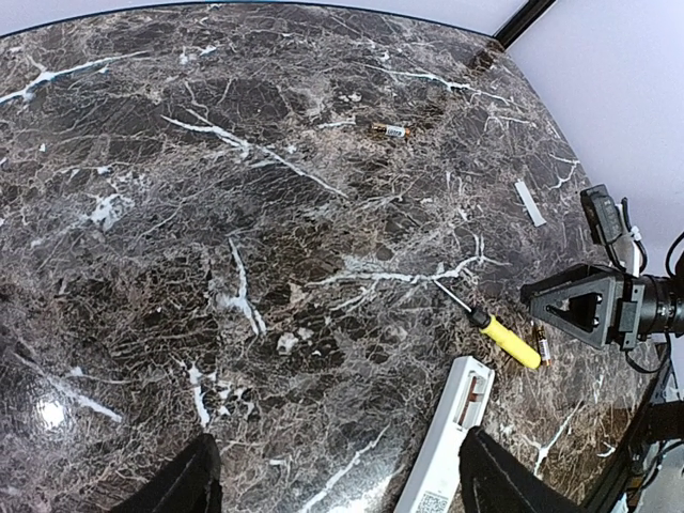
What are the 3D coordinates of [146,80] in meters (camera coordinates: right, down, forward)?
(-0.164, -0.157, 0.270)

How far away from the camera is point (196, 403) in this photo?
0.682ft

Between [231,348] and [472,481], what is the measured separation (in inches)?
7.12

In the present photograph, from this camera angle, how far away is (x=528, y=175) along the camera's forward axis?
1.453 ft

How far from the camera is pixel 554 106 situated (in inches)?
24.53

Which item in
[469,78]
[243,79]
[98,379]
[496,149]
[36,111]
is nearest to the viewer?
[98,379]

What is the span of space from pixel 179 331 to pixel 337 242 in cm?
13.7

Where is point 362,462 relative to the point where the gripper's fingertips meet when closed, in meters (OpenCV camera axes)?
(0.019, 0.092, 0.141)

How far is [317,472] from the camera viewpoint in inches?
8.67

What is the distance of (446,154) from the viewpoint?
1.253ft

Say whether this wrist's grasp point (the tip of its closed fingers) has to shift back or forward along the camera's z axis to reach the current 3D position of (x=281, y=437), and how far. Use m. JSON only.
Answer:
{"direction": "forward", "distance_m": 0.128}

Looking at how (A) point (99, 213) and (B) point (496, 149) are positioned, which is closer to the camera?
(A) point (99, 213)

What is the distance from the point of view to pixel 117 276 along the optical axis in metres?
0.21

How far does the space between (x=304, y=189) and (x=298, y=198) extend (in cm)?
1.0

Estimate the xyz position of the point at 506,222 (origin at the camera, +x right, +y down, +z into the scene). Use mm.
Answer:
(197, -40, 384)

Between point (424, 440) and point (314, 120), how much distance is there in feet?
0.96

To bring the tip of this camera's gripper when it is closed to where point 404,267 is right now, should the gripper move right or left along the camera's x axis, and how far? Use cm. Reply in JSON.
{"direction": "right", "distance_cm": 5.8}

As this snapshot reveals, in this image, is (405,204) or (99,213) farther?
(405,204)

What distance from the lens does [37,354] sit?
0.574 feet

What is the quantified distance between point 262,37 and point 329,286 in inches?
10.84

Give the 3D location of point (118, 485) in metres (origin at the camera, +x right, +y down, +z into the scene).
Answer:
(-0.132, 0.140, 0.168)

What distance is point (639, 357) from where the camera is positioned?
438 mm

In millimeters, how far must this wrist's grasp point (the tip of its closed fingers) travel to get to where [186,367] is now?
155

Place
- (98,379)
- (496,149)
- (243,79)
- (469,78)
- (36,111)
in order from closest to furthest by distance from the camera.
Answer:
1. (98,379)
2. (36,111)
3. (243,79)
4. (496,149)
5. (469,78)

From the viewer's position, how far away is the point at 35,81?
22.6cm

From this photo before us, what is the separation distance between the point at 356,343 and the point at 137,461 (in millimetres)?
173

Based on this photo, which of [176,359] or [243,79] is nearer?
[176,359]
